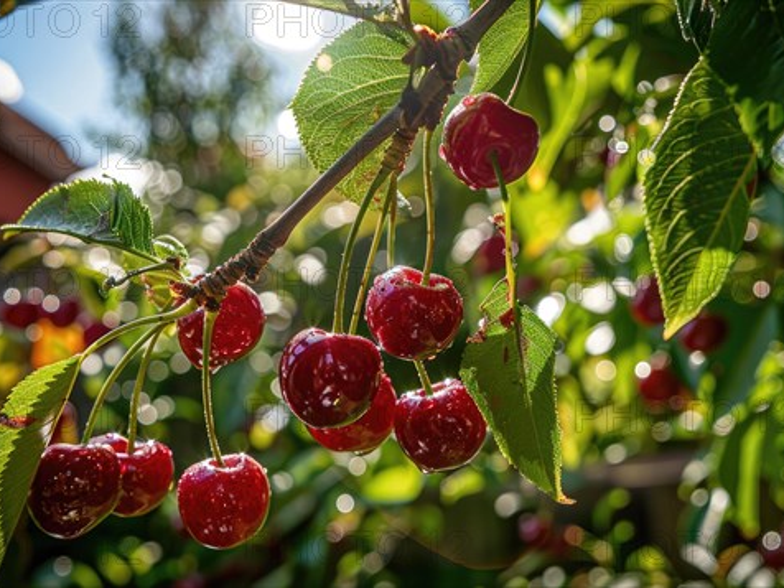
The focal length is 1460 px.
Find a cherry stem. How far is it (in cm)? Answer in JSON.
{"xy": [350, 252], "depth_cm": 31.3}
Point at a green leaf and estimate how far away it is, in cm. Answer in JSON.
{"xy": [697, 198], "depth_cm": 27.9}
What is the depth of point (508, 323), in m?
0.315
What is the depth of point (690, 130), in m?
0.277
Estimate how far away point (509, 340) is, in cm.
31.2
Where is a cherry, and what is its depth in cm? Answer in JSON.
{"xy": [330, 376], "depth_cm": 31.9}
